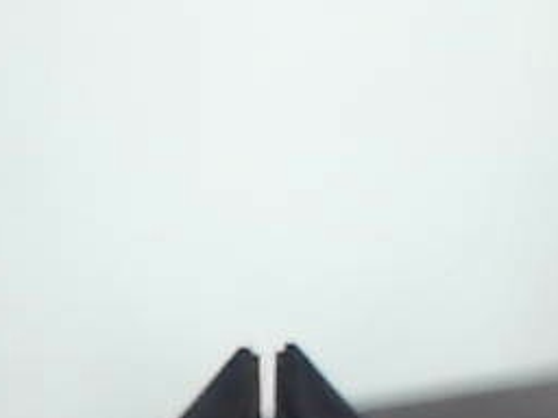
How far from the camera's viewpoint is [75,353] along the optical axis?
748 mm

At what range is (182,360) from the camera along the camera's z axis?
769 millimetres

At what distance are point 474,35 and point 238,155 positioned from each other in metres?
0.20

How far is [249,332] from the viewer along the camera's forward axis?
0.78 metres

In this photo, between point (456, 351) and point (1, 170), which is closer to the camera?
point (1, 170)

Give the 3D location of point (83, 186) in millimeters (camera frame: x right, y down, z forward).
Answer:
(-141, -17, 714)

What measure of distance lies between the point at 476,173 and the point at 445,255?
0.233ft

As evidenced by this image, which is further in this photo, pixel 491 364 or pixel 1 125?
pixel 491 364

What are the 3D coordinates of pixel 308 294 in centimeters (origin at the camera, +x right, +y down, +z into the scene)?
(2.3, 6.7, 77.8)

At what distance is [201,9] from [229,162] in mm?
115

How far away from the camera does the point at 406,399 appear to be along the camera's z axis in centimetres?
82.4

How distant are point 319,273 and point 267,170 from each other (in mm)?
94

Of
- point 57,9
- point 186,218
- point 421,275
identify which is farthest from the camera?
point 421,275

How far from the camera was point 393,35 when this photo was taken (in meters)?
0.74

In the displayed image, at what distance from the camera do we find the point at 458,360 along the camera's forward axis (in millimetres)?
828

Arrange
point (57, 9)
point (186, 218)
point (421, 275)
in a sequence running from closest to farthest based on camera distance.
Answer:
point (57, 9), point (186, 218), point (421, 275)

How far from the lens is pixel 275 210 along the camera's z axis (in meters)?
0.75

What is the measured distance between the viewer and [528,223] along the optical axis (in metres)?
0.80

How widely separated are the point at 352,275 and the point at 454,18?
21.4 centimetres

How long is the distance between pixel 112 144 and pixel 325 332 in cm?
22.8

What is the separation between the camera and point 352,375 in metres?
0.81

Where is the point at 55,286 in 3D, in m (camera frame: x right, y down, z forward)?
(-0.164, 0.056, 0.730)

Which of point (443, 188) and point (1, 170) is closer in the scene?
point (1, 170)
